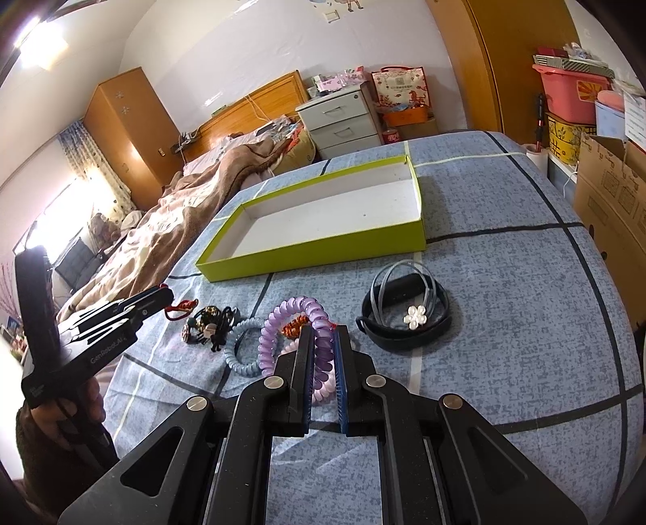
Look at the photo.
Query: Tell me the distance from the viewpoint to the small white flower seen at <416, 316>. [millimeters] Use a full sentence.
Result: The depth at the small white flower seen at <416, 316> is 153 millimetres.
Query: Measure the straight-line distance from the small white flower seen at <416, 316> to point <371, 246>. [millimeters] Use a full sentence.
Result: distance from the small white flower seen at <416, 316> to point <371, 246> is roughly 82 millimetres
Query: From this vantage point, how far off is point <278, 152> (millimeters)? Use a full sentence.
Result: The camera's distance to point <278, 152> comes out to 1177 millimetres.
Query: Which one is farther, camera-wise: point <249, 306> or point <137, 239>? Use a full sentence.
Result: Of the pair point <249, 306> and point <137, 239>, the one farther out is point <137, 239>.
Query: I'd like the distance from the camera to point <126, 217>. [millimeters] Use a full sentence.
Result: Looking through the camera, point <126, 217> is about 2038 millimetres away.
